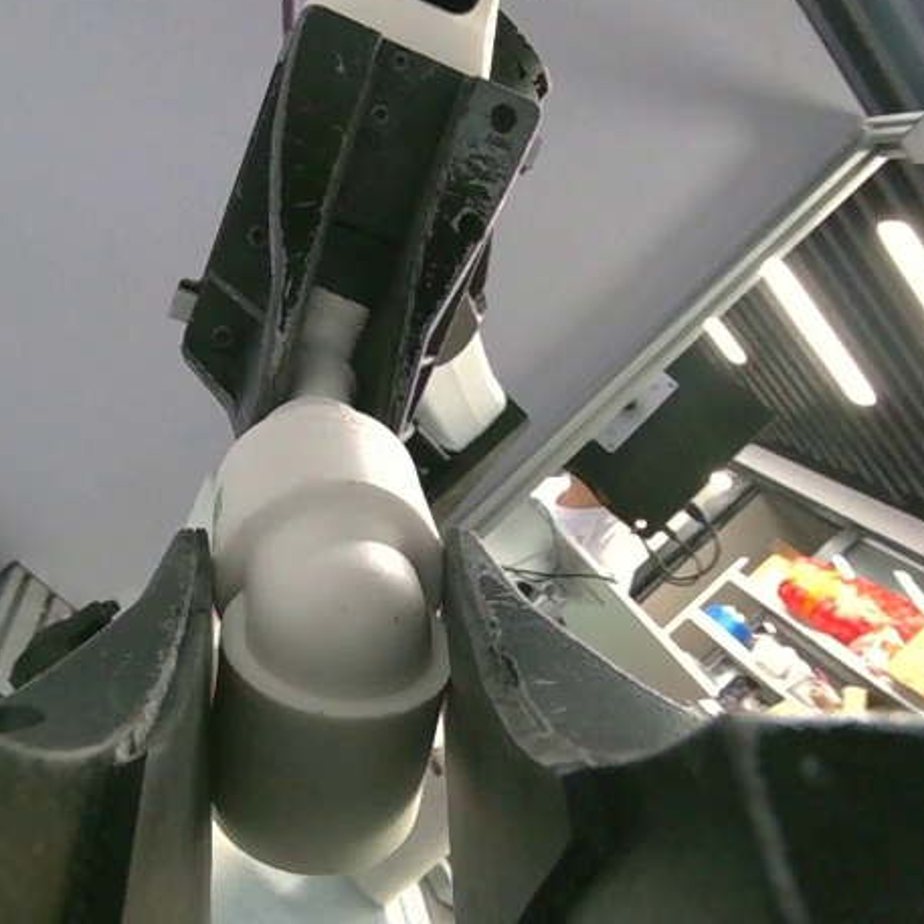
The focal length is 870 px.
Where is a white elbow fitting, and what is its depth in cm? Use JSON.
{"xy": [334, 662], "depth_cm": 11.3}
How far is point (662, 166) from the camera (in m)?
0.84
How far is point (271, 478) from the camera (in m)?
0.13
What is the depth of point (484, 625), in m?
0.10
